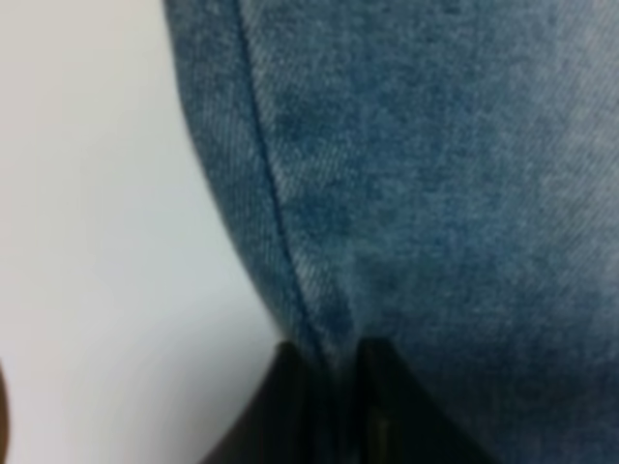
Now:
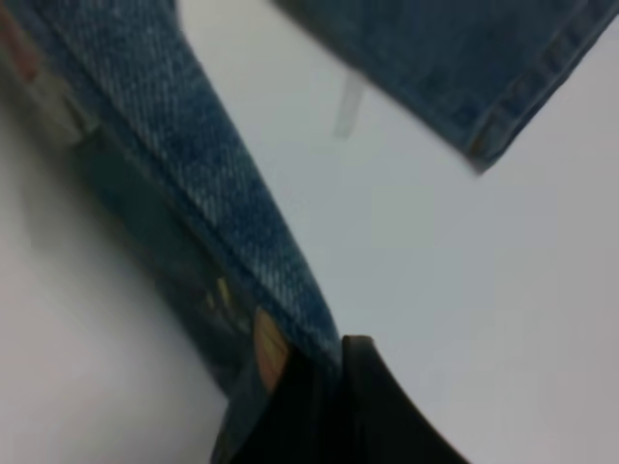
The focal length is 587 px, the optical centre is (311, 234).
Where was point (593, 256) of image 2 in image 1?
out of view
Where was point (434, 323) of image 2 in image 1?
out of view
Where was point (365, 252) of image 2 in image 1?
out of view
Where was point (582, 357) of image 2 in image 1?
out of view
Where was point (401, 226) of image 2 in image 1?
out of view
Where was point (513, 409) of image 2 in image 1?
out of view
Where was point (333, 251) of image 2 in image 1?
out of view
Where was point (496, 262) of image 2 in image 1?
out of view
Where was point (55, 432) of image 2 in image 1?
out of view
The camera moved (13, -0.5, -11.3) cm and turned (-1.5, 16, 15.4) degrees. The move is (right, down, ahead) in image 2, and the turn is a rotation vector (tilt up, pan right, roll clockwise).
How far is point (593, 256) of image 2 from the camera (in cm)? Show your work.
Same point in image 1: out of view, so can't triangulate
Depth by eye: about 37.8 cm
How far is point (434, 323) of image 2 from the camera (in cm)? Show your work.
Same point in image 1: out of view, so can't triangulate
Depth by eye: about 33.9 cm
